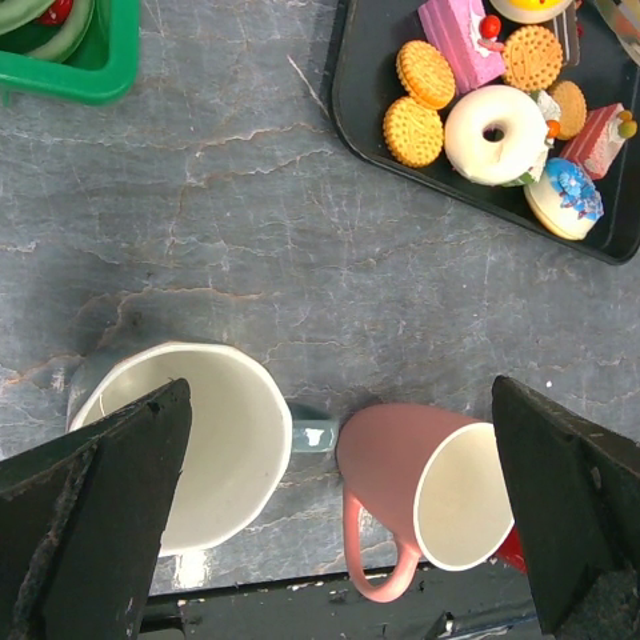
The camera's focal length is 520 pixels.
To tow the pink mug toward the nearer side edge of the picture, do you pull it left? -> no
If the pink mug were slid left in the camera's view with the gripper held still, would the two get closer? -> yes
